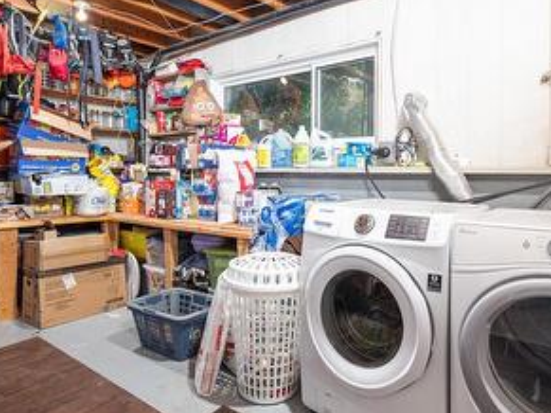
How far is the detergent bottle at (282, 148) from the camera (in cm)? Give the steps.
Opposite edges: (280, 128), (282, 168)
Real span ≈ 28.9 cm
Span in pixels = √((282 − 280)² + (168 − 128)²) = 40 px
Focal length ≈ 400 px
Depth = focal length × real span ÷ span in pixels = 400 × 28.9 ÷ 40 = 289.0 cm
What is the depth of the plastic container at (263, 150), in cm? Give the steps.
Opposite edges: (263, 136), (263, 168)
Real span ≈ 24.1 cm
Span in pixels = 168 − 136 = 32 px
Depth = focal length × real span ÷ span in pixels = 400 × 24.1 ÷ 32 = 301.2 cm
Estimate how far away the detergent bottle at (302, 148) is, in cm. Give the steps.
Opposite edges: (301, 125), (301, 167)
Real span ≈ 29.7 cm
Span in pixels = 167 − 125 = 42 px
Depth = focal length × real span ÷ span in pixels = 400 × 29.7 ÷ 42 = 282.9 cm
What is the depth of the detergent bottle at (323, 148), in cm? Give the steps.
Opposite edges: (322, 130), (321, 167)
Real span ≈ 24.9 cm
Span in pixels = √((322 − 321)² + (167 − 130)²) = 37 px
Depth = focal length × real span ÷ span in pixels = 400 × 24.9 ÷ 37 = 269.2 cm
